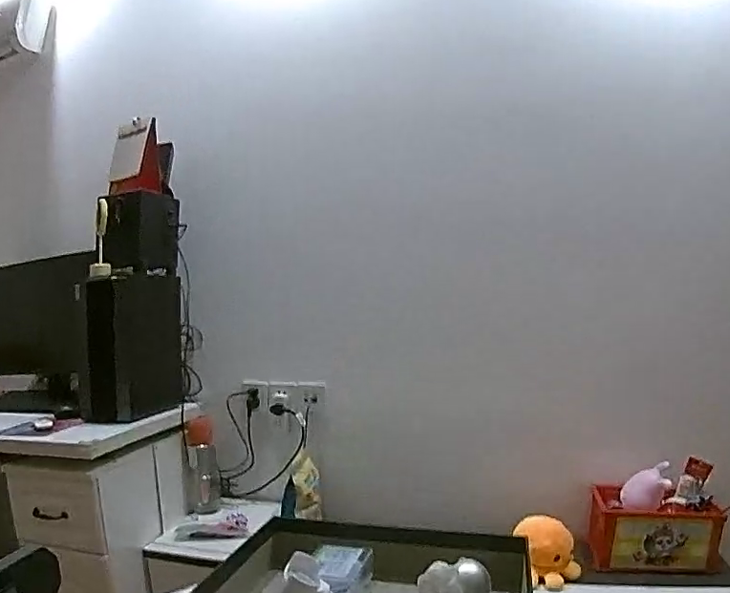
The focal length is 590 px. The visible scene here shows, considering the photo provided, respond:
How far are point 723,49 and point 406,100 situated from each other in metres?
0.94

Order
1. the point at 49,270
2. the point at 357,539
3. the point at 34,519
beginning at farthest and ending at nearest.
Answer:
the point at 49,270 → the point at 34,519 → the point at 357,539

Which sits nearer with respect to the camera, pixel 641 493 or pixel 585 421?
pixel 641 493

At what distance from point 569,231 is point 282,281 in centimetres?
77.1

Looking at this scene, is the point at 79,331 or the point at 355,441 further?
the point at 355,441

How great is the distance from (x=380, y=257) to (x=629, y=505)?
89.1cm

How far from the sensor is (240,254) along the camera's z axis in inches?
64.77

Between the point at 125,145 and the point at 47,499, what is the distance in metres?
0.92

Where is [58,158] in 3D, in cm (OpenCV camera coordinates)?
(-105.0, -53.6, 182.7)

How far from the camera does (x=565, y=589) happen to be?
1105mm

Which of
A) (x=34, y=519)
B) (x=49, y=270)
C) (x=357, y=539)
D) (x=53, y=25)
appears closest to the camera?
(x=357, y=539)

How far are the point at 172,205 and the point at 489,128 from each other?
2.831ft

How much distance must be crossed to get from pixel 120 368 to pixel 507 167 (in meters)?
1.09

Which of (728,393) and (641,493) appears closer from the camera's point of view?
(641,493)

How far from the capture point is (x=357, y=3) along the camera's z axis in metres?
1.61

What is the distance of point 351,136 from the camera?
1593 millimetres

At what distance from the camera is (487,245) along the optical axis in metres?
1.50

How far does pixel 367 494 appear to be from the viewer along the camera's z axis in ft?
5.04

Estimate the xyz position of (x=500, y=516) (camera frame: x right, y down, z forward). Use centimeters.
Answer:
(35.9, 57.6, 145.6)

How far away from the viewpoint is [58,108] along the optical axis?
72.63 inches

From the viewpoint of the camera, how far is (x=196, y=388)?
1.66m

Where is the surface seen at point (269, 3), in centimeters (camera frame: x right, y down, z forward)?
(-30.5, -93.8, 167.7)

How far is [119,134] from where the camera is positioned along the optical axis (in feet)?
4.92
